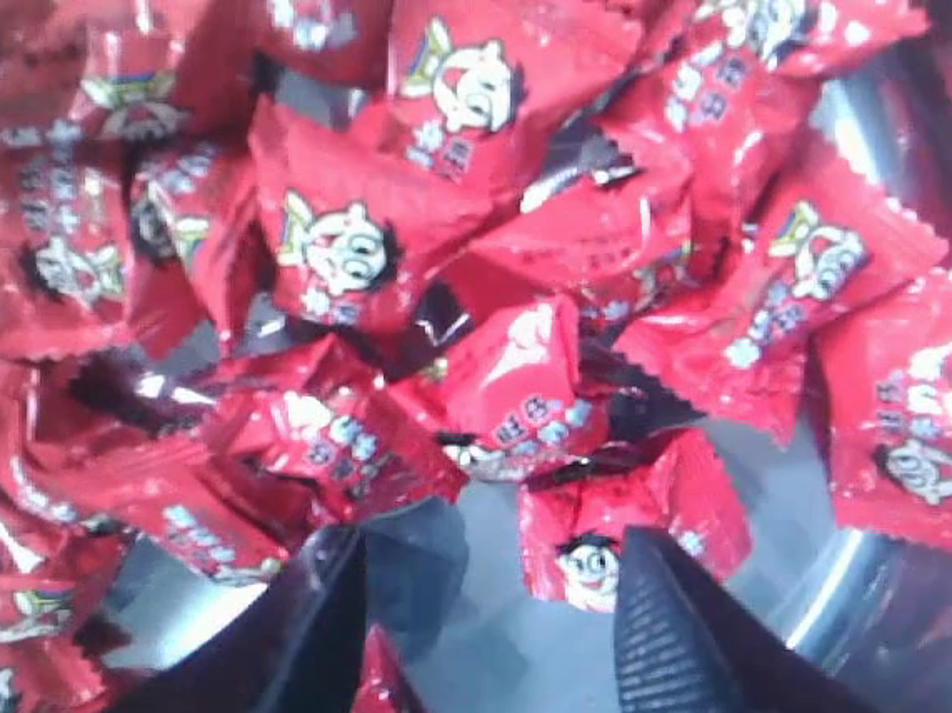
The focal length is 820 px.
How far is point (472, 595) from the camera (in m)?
0.150
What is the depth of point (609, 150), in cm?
11.6
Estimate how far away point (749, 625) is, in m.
0.089
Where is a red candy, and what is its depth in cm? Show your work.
Location: (914, 365)
Opposite edges: (926, 277), (926, 543)
Apparent span = 543 − 277 = 266 px
True span ≈ 4.2 cm
Distance = focal length × true span / apparent span = 820 × 4.2 / 266 = 12.9 cm
